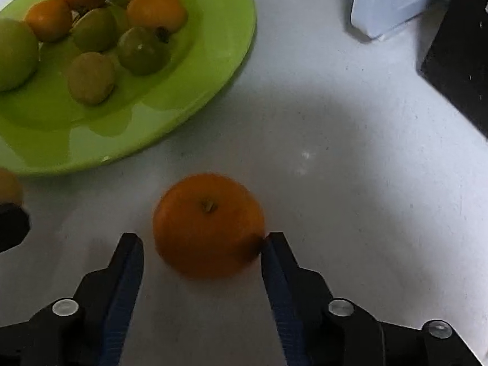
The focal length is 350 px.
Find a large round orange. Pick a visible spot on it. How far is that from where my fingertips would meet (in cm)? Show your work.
Where the fingertips would meet: at (205, 243), depth ≈ 12.9 cm
Large round orange: at (208, 222), depth ≈ 11.5 cm
Forward = object depth - fingertip depth = 11.5 - 12.9 = -1.4 cm
Right of the fingertips ≈ 0.1 cm
Down from the fingertips ≈ -1.1 cm
Distance = √(forward² + right² + down²) = √((-1.4)² + 0.1² + (-1.1)²) = 1.8 cm
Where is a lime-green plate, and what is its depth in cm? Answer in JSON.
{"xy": [32, 130], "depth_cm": 18.1}
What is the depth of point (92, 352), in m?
0.067
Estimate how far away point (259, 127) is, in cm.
17.4
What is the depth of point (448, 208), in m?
0.135
